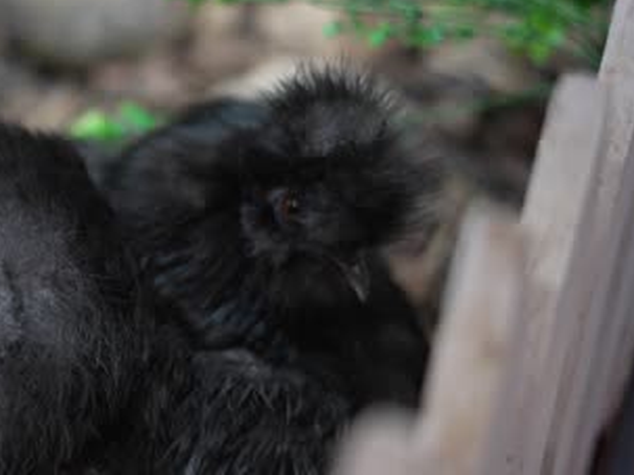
Depth to the green plant at (114,124), please. (Unit: centimetres) Answer: ~105.4 cm
